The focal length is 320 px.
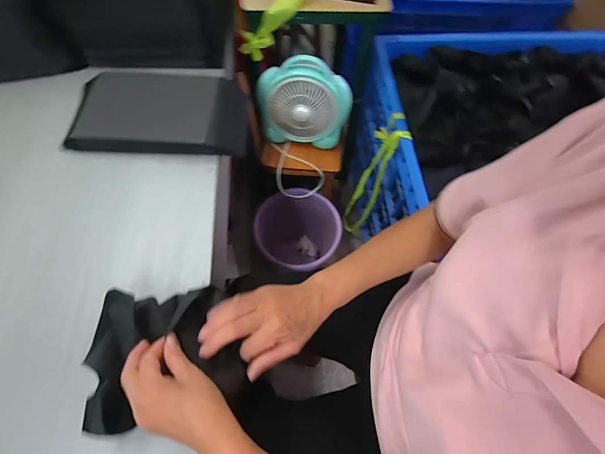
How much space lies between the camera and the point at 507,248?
0.812 ft

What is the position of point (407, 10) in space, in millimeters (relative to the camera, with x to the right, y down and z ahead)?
(393, -815, 1178)

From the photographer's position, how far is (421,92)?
789 millimetres

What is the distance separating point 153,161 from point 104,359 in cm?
32.6

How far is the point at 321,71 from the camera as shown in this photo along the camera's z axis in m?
0.753

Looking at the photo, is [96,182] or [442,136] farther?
[442,136]

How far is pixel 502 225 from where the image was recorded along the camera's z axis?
0.254 metres

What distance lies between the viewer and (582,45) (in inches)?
36.49

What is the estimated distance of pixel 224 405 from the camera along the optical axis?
0.324 meters

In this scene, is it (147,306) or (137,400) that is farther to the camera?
(147,306)

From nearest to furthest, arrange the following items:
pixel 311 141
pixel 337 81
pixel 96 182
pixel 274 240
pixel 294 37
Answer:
pixel 96 182 < pixel 337 81 < pixel 311 141 < pixel 274 240 < pixel 294 37

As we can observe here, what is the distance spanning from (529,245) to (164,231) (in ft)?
1.595

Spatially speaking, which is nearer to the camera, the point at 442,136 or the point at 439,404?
the point at 439,404

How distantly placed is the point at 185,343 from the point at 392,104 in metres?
0.766

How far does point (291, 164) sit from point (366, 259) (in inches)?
20.83

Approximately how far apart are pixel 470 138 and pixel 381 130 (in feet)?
0.789

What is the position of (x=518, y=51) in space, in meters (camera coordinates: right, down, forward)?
(0.625, -0.508, 0.917)

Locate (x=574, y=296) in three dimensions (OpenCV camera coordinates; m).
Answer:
(0.153, 0.039, 0.181)

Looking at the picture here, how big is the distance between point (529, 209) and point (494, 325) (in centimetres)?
9.0

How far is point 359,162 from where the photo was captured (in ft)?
3.933

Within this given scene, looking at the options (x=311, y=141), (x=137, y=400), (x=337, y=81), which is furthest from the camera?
(x=311, y=141)

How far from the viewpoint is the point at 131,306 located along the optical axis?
0.397 metres

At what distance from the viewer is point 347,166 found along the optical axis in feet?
4.191
